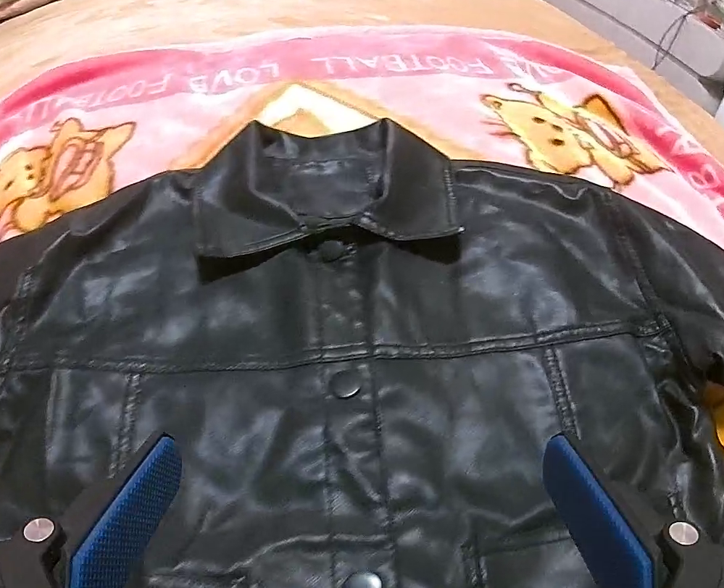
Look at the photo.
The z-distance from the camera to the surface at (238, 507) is 7 inches.
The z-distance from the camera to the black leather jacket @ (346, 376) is 9 inches.
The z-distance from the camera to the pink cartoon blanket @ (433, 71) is 20 inches.
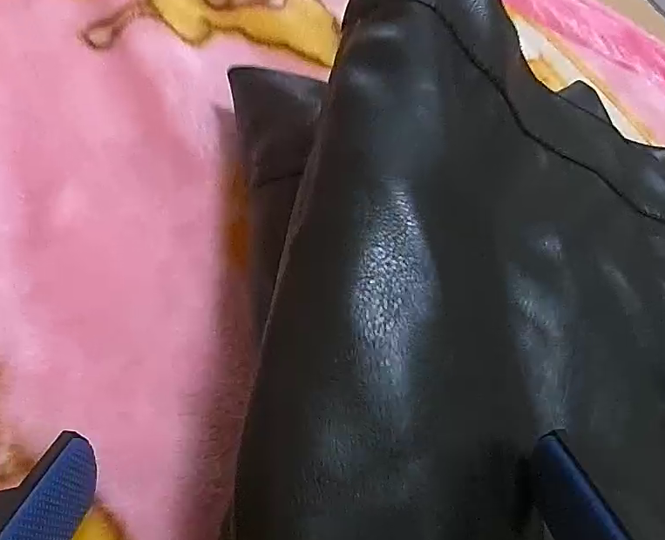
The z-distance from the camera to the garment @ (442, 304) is 5 inches.
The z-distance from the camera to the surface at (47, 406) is 4 inches.
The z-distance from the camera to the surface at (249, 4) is 10 inches.
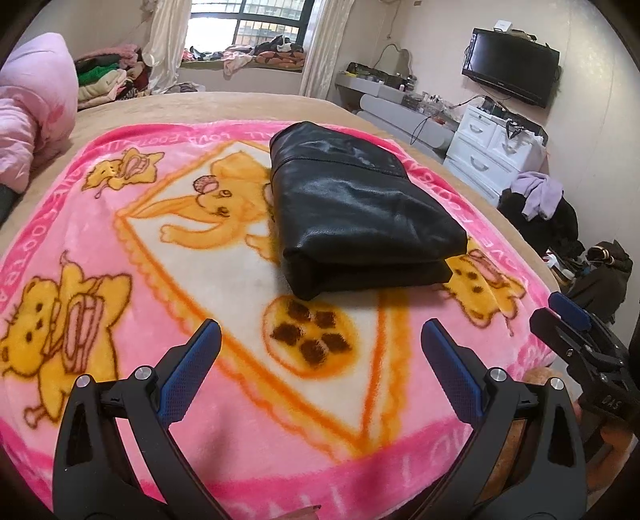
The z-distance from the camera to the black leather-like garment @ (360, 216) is 9 inches.
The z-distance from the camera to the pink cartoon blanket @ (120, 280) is 8 inches.
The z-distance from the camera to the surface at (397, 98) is 77 inches.
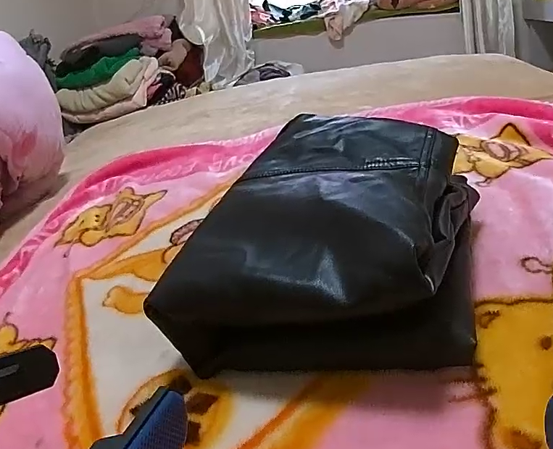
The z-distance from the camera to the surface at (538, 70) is 46 inches.
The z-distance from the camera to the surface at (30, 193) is 41 inches.
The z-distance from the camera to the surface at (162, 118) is 64 inches.
